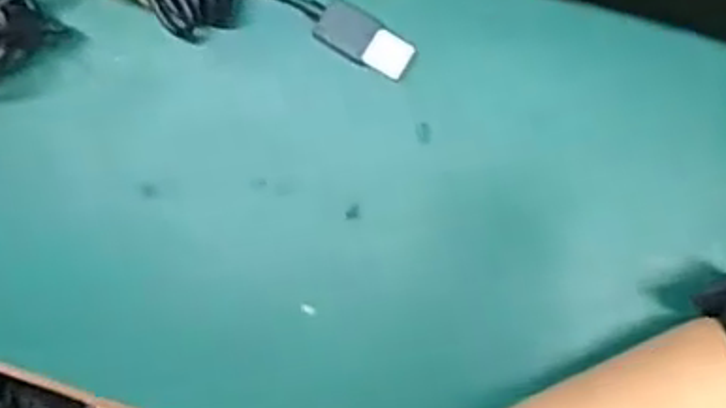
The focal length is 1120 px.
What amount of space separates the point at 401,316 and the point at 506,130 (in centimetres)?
6.6

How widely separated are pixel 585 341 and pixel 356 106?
0.10 m

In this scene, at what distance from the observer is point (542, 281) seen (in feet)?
1.15

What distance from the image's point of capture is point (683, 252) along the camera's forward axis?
35.0cm

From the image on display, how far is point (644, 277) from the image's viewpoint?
0.35 meters

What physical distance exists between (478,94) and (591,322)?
0.257ft

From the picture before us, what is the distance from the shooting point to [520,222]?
1.146 feet

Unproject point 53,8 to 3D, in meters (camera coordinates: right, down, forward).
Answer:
(-0.102, -0.064, 0.361)

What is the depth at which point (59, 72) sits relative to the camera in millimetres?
365

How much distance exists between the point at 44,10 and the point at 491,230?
0.16m

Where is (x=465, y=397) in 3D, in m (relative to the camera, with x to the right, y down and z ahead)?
(0.031, 0.059, 0.347)

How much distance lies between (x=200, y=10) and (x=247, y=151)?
1.89 inches

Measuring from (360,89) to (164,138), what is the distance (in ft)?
0.22

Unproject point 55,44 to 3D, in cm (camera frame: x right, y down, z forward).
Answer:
(-10.1, -5.3, 36.2)

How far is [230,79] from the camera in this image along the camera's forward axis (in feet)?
1.18

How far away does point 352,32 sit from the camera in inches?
13.71

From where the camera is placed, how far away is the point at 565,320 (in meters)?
0.35

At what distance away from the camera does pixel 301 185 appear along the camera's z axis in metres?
0.35
